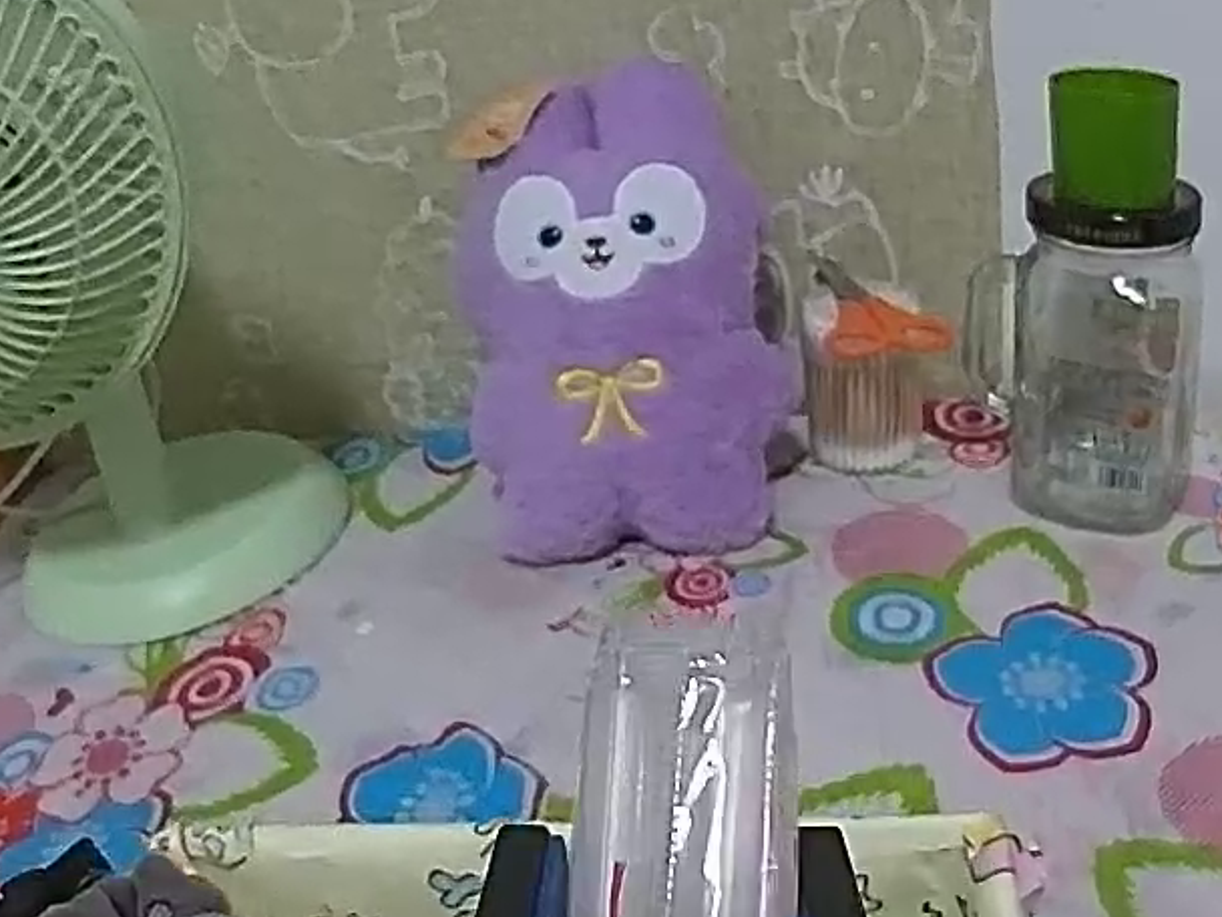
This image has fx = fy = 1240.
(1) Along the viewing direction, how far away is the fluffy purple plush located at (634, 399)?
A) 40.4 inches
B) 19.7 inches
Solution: B) 19.7 inches
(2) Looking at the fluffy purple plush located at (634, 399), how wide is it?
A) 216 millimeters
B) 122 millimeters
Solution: B) 122 millimeters
